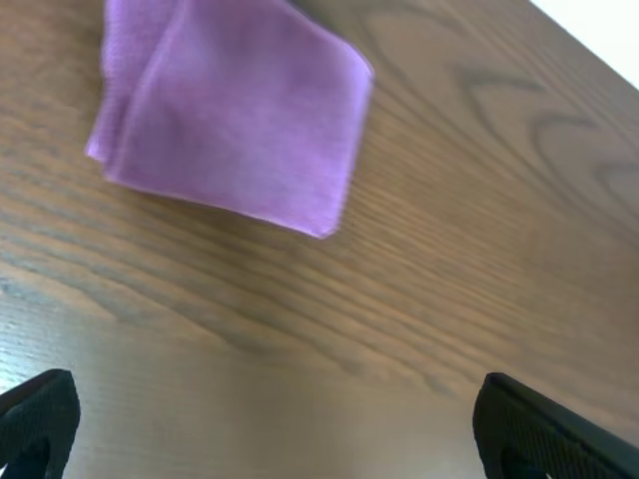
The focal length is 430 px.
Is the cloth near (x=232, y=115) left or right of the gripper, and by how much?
Left by 21 millimetres.

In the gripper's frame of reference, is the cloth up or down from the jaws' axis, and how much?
Up by 30 millimetres.

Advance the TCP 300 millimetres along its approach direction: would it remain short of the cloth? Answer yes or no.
No.

